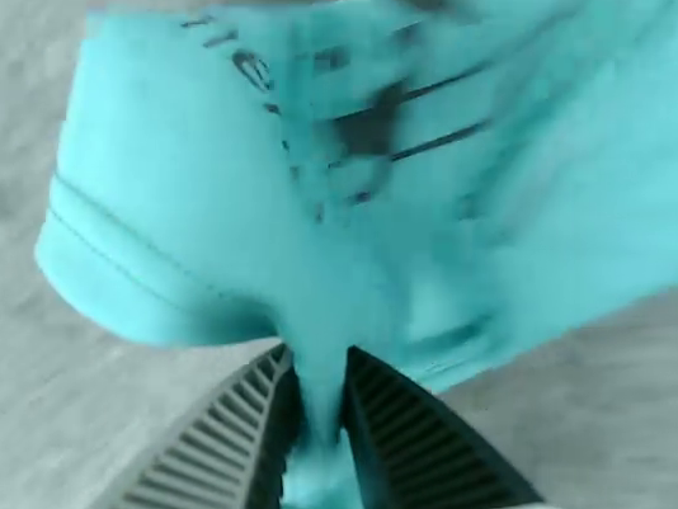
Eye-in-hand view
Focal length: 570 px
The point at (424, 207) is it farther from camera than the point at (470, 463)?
yes
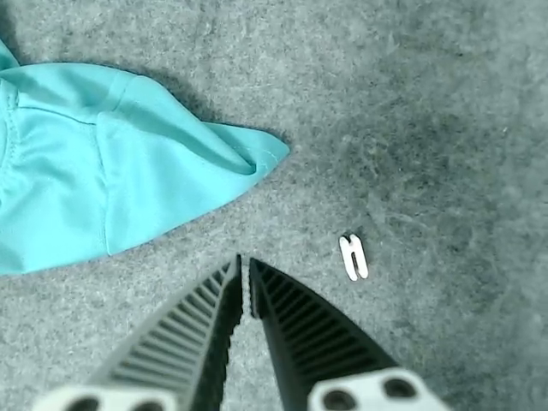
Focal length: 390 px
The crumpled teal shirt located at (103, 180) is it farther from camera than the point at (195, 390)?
yes
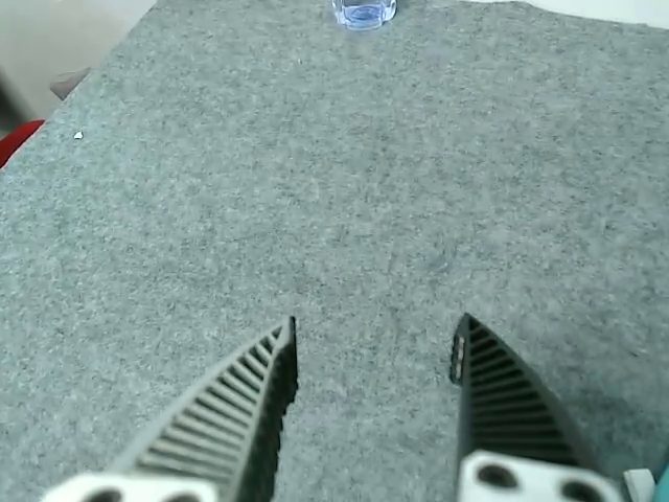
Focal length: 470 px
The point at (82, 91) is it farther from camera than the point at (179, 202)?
yes
